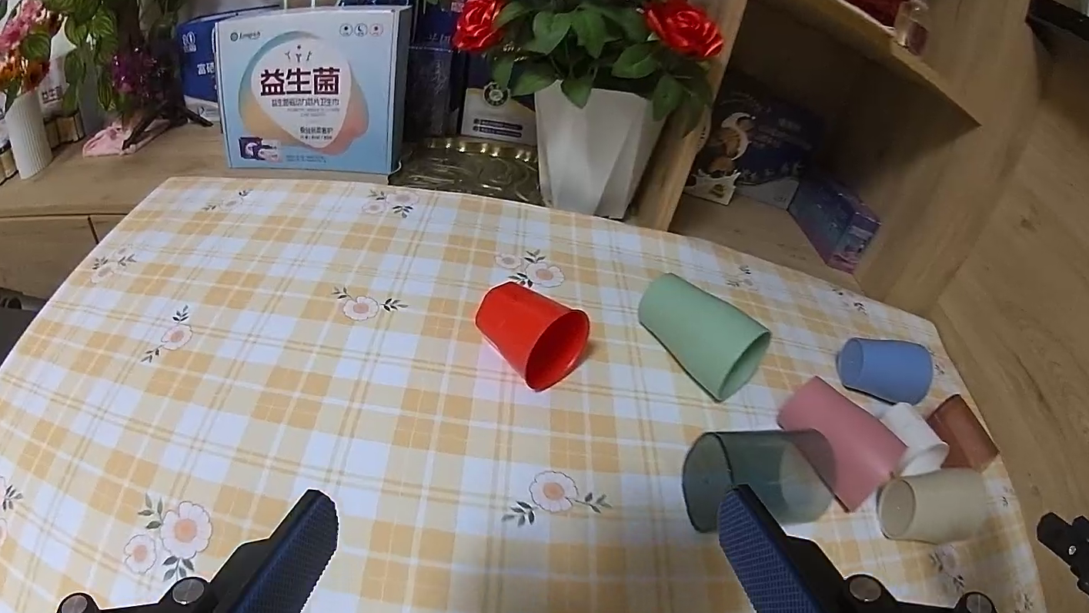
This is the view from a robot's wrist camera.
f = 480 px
Operator: Along whichever side is longest, how long is the red cup at (x=534, y=331)? Tell me briefly.
Robot: Roughly 8.7 centimetres at its longest.
Operator: Looking at the red cup at (x=534, y=331), how wide is it? Tell me briefly.
Robot: It measures about 5.5 centimetres.
Operator: Estimate, in the real 3D scene, the distance from the green cup at (x=709, y=334) to the red cup at (x=534, y=331). Tell me briefly.
Robot: About 14.3 centimetres apart.
Operator: Can you see whether the box at (x=312, y=84) or the red cup at (x=534, y=331) is farther from the camera? Tell me briefly.
Robot: The box, it's more distant.
